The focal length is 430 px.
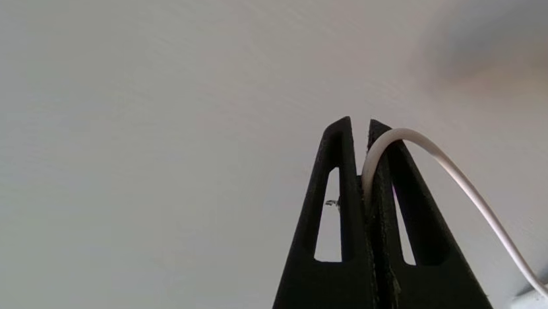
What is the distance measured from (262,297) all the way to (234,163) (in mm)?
68

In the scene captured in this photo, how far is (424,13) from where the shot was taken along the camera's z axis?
164 mm

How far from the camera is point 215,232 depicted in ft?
0.612

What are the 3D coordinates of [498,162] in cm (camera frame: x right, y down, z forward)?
(10.4, 0.4, 18.8)

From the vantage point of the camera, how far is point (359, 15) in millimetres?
161

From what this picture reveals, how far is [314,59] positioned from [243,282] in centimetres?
10.4

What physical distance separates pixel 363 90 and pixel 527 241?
121 millimetres

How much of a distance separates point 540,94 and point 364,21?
9.1 centimetres

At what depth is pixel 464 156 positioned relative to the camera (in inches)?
7.29

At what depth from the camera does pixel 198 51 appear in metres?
0.156

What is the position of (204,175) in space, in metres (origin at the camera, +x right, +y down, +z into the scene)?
(-0.027, 0.009, 0.175)

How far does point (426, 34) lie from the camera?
16.7cm

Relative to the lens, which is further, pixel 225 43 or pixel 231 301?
pixel 231 301

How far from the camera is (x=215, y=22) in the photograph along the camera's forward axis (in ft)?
0.501

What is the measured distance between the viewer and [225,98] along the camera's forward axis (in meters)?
0.164

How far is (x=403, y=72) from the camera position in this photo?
0.170 meters

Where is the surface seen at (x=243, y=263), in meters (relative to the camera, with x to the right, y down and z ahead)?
(-0.013, 0.048, 0.193)

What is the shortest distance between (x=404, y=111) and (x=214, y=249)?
3.96 inches

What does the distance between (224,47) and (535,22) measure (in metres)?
0.131

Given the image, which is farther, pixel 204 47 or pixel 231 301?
pixel 231 301
